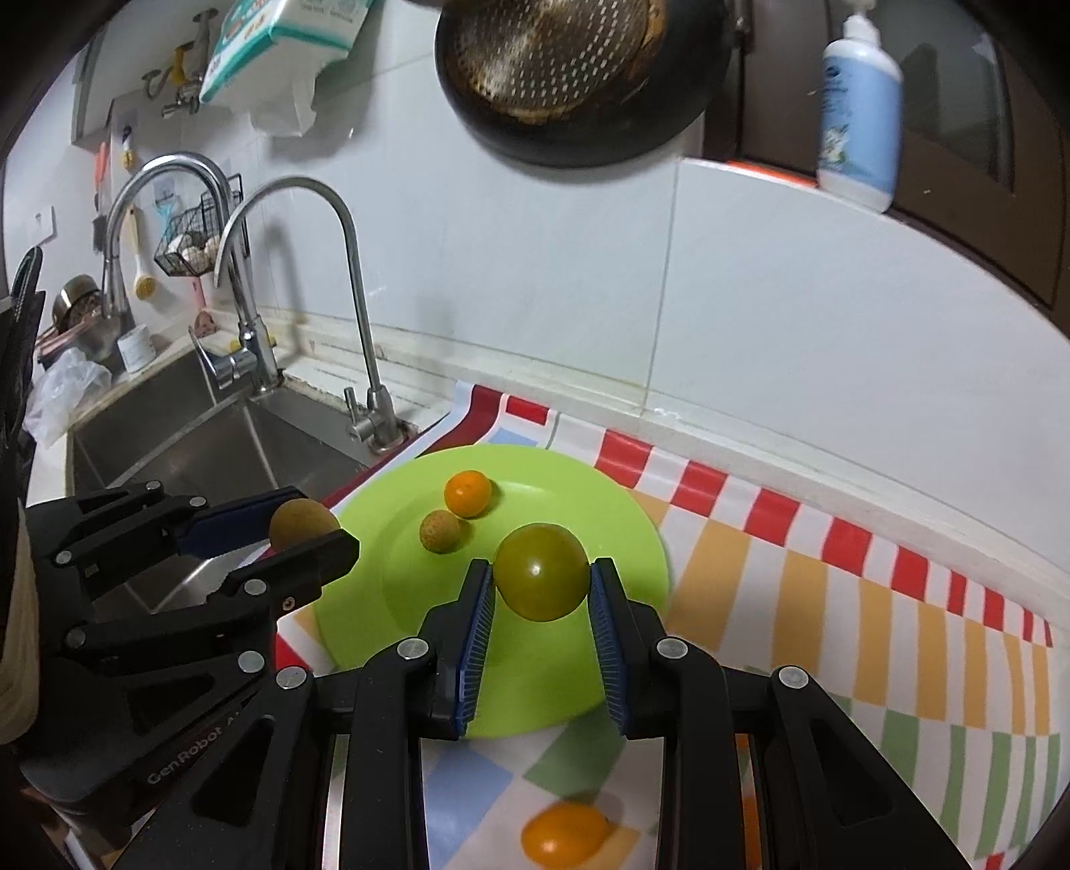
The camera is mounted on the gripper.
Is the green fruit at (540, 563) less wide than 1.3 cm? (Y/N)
N

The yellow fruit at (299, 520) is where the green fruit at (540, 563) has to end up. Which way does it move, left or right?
left

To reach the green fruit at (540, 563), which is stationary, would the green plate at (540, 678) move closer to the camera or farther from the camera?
closer

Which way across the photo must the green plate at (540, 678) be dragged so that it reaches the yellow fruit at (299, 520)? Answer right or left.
left

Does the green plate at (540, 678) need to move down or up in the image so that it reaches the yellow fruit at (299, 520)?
up

